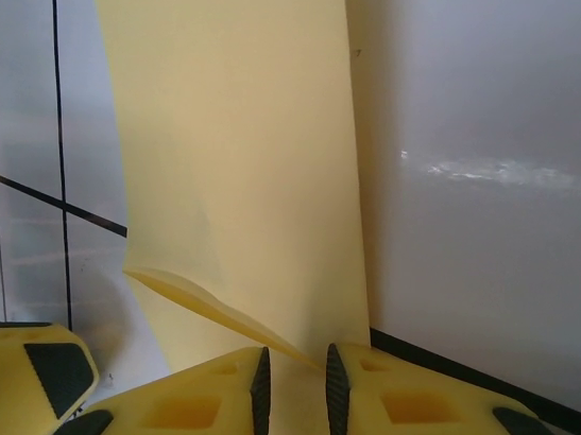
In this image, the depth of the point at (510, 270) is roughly 0.069 m.
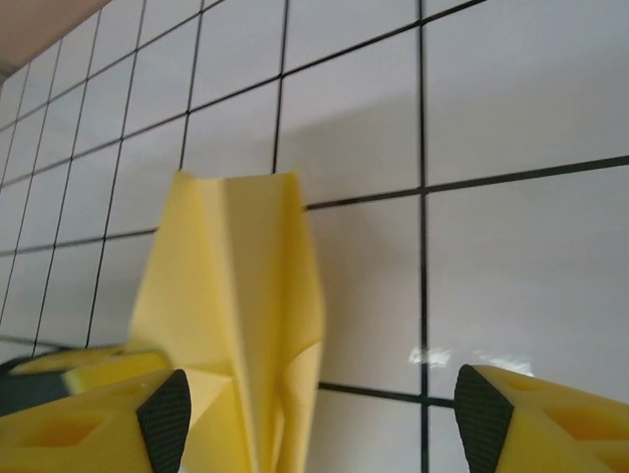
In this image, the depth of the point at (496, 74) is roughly 0.193 m.
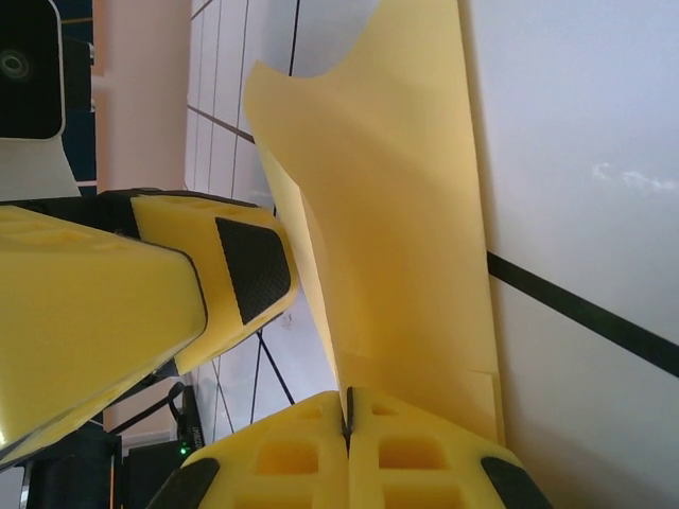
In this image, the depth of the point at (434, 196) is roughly 0.092 m.
